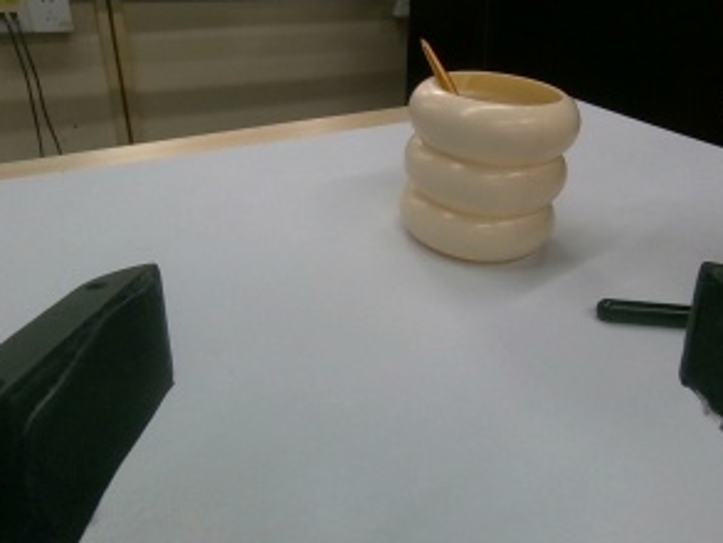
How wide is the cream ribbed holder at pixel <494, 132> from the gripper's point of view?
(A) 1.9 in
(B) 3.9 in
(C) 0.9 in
(B)
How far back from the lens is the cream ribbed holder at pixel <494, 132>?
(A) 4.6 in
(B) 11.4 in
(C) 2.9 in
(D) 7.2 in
(B)
